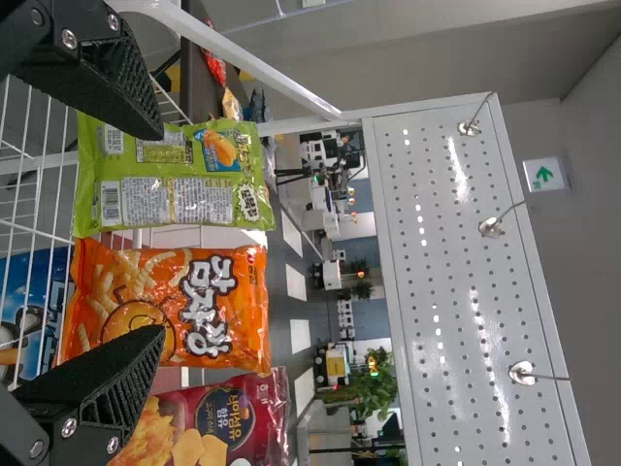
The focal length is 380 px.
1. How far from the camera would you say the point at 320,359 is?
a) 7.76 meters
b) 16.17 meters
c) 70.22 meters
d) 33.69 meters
a)
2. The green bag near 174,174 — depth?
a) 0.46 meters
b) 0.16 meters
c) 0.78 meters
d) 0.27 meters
a)
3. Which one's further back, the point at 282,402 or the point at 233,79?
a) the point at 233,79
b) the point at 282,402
a)
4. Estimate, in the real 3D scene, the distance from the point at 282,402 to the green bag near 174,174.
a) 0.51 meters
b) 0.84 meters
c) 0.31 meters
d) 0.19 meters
c)
